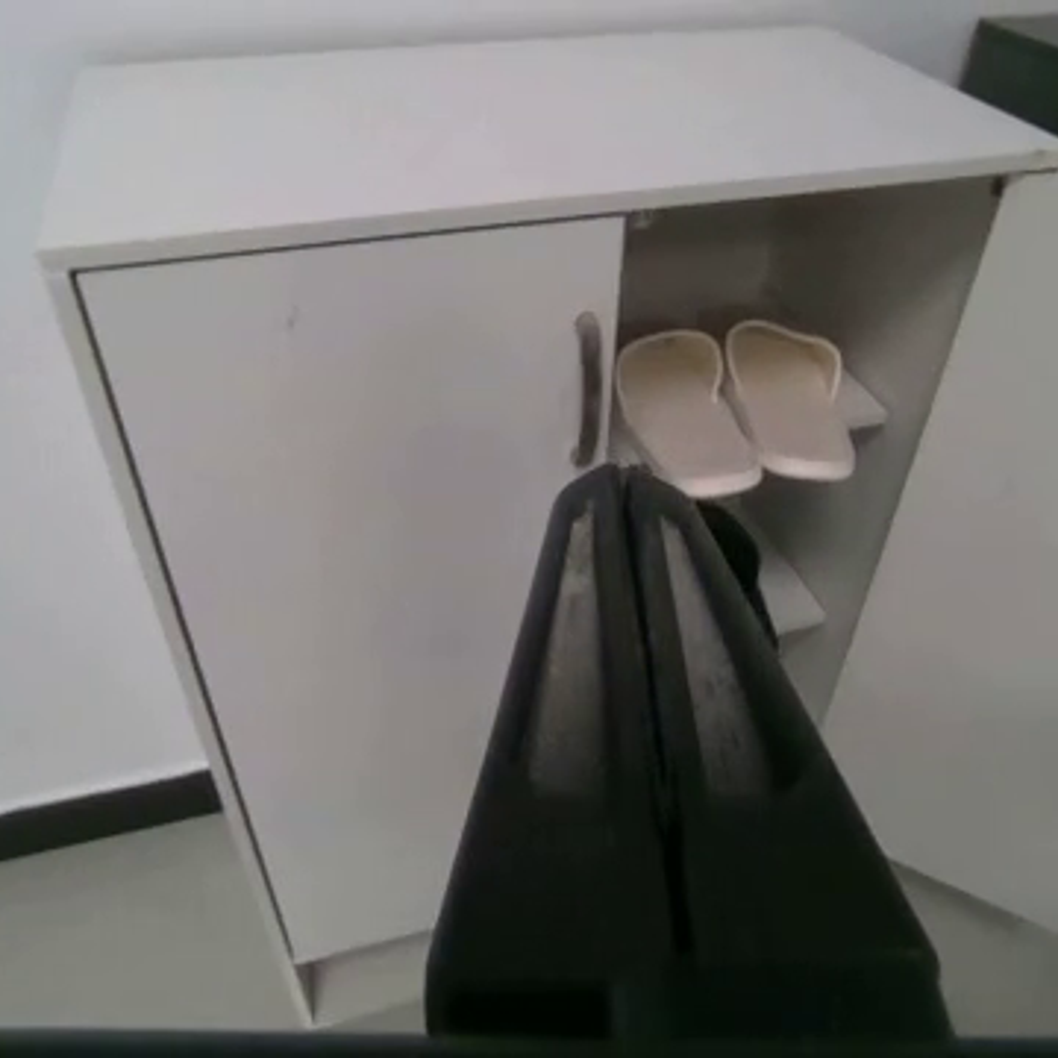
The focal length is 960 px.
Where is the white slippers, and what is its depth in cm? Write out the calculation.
Location: (753, 404)
Opposite edges: (628, 424), (835, 394)
Size in pixels = sqrt((835 - 628)**2 + (424 - 394)**2) = 209 px
True size ~ 13.4 cm
Depth = focal length * true size / size in pixels = 960 * 13.4 / 209 = 61.6 cm
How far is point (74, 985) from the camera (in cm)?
82.8
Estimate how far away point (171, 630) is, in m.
0.454
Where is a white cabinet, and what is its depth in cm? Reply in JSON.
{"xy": [489, 133], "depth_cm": 43.2}
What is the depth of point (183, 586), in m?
0.441
